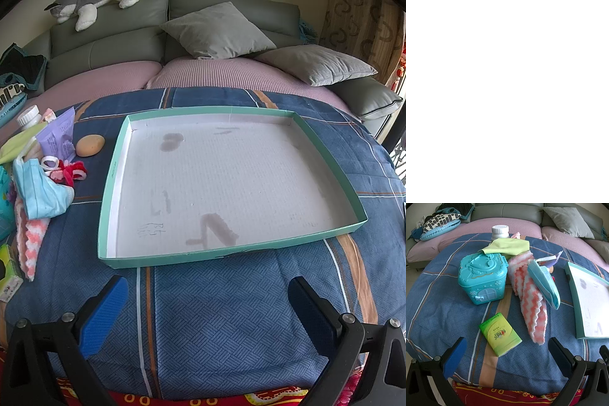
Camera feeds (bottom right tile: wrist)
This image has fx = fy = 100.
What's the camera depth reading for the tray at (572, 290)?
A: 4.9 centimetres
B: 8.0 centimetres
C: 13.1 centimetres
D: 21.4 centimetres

D

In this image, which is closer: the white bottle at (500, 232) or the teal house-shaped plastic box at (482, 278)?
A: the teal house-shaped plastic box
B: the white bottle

A

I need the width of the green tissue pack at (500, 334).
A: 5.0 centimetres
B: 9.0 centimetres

A

